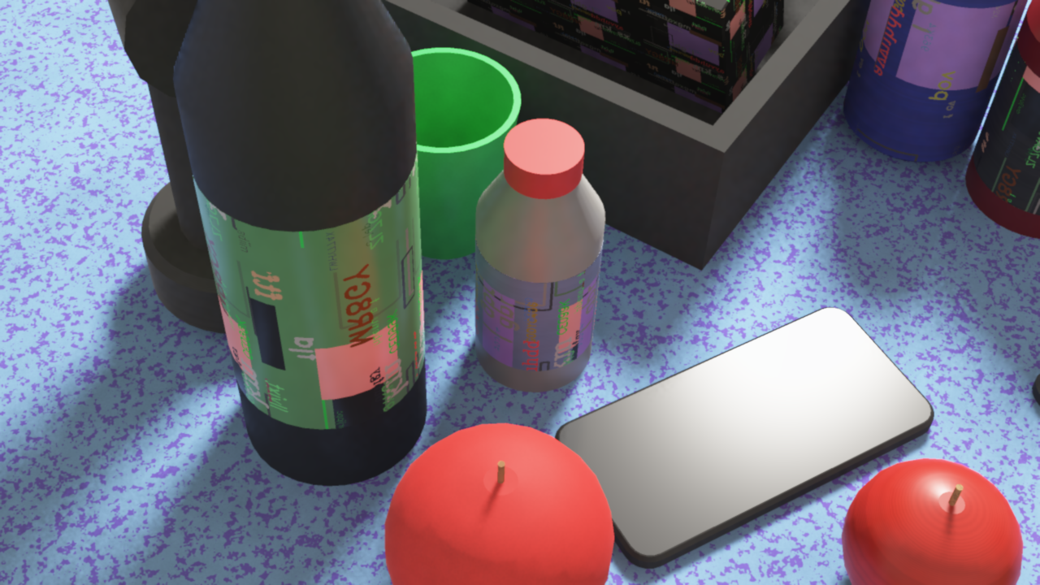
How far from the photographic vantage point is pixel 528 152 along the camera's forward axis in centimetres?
51.6

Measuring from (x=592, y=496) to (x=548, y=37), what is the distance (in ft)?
1.083

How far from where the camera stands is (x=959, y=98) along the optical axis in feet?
2.143

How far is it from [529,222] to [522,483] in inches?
4.13

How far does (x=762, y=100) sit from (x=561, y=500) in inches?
8.78

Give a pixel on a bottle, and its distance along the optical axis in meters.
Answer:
[538,261], 0.529 meters

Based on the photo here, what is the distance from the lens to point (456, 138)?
648 millimetres

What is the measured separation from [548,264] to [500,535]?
11.5cm

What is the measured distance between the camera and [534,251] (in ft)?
1.732

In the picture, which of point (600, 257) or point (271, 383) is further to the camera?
point (600, 257)

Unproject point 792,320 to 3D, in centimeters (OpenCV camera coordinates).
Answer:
(12.2, 1.3, 62.3)

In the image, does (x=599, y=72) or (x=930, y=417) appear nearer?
(x=930, y=417)

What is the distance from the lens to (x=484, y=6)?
75.3 cm

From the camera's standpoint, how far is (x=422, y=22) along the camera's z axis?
63.9cm

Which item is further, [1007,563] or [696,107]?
[696,107]

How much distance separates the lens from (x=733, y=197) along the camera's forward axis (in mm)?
631

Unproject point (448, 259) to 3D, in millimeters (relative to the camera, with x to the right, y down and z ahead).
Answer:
(-33, -15, 641)

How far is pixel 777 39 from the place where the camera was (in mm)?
747
